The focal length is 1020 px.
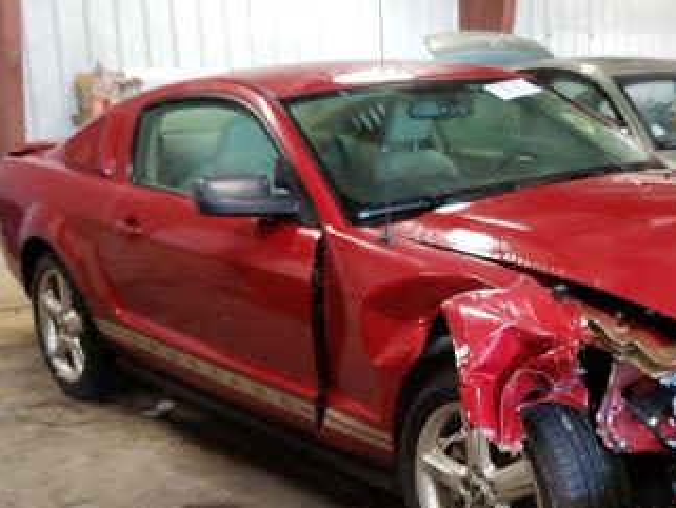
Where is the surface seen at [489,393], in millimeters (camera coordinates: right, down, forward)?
(315, 289, 2086)

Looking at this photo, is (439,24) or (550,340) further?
(439,24)

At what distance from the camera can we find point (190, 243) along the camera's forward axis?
10.6ft

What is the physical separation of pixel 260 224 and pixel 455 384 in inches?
34.5

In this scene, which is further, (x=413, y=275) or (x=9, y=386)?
(x=9, y=386)

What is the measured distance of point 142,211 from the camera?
352 cm

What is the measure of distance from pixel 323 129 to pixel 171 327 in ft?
3.02

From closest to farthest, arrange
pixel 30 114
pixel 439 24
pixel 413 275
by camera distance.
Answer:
pixel 413 275
pixel 30 114
pixel 439 24

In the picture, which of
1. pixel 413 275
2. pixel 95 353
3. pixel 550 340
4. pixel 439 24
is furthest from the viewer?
pixel 439 24

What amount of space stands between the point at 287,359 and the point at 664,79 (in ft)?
11.3

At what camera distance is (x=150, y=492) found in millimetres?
3301

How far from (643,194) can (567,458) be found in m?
0.90

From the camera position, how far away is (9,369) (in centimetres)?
484

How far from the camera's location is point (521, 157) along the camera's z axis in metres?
3.06

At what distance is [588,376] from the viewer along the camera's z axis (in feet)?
7.16

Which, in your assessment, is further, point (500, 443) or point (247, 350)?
point (247, 350)

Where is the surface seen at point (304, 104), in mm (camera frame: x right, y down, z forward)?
(-93, -435, 3079)

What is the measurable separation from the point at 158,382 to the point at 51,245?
2.48 ft

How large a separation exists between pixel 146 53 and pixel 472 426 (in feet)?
25.9

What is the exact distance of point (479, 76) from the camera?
134 inches

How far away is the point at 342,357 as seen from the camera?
2.69 metres

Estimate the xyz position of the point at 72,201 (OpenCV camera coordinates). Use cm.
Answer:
(-97, -19, 396)

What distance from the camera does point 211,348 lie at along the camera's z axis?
3.27m
